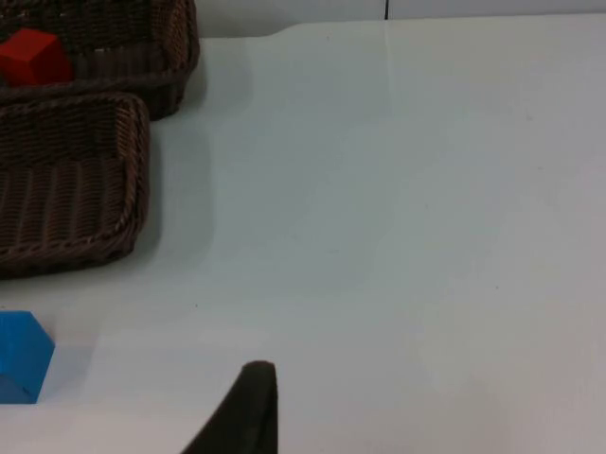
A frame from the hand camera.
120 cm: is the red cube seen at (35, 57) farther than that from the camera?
No
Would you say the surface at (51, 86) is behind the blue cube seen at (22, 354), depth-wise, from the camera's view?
Yes
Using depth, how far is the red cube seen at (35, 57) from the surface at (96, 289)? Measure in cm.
26.7
